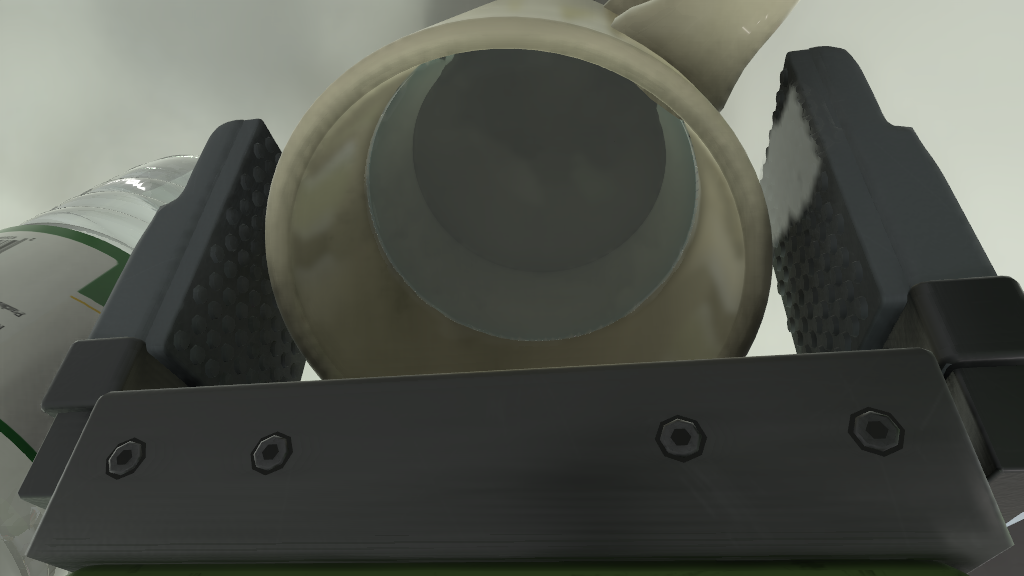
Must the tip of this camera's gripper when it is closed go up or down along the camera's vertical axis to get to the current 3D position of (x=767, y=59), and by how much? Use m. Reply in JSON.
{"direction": "up", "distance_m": 0.036}

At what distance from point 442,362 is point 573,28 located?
0.254 ft

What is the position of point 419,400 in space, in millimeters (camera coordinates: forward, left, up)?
(70, 10, -12)

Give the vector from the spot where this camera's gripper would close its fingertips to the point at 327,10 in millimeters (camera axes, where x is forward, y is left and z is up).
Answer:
(45, 53, 51)

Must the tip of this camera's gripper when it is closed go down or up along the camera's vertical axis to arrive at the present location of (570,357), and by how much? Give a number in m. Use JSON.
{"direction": "down", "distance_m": 0.041}

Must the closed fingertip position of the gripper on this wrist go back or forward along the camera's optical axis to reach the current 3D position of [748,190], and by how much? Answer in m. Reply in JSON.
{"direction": "back", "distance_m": 0.040}

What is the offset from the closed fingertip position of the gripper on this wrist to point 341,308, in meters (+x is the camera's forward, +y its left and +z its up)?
(-0.008, 0.035, -0.029)

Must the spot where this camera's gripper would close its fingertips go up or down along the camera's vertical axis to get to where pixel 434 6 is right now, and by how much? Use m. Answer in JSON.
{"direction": "up", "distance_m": 0.051}

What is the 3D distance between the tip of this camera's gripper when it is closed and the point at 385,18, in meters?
0.076

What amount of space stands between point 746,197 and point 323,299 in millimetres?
74

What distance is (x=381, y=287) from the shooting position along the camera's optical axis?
138 mm

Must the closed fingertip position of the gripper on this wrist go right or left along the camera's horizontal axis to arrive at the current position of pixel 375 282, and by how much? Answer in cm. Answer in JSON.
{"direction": "left", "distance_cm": 3.1}

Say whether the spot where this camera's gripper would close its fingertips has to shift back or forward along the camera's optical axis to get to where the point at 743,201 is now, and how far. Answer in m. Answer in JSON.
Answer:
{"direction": "back", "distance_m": 0.039}

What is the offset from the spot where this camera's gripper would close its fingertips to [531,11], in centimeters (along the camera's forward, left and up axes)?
(-3.6, -0.1, 1.5)

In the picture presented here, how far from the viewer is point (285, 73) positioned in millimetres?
184

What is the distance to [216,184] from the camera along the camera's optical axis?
0.111 m

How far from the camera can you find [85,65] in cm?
18.8

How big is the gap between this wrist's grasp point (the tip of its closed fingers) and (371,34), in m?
0.077

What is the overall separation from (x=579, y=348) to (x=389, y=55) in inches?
3.20

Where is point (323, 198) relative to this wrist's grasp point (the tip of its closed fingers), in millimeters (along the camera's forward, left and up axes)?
(-16, 36, -9)
